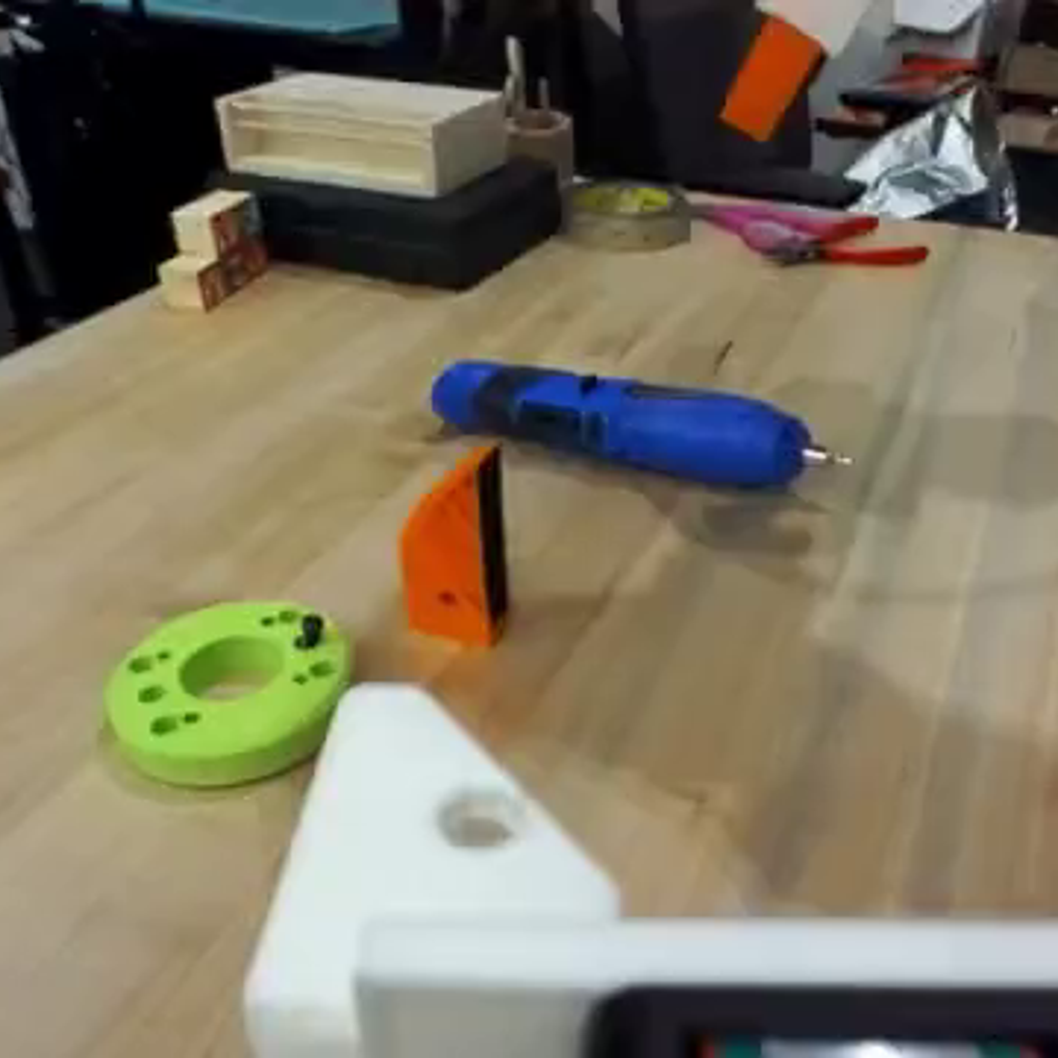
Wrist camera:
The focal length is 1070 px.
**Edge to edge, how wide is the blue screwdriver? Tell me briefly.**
Around 1.8 inches across.

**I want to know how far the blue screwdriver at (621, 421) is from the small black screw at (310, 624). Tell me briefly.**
Around 7.9 inches.

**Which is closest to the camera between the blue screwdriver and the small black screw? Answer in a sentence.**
The small black screw is the nearer one.

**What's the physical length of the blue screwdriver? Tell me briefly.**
Around 8.7 inches, longest side.

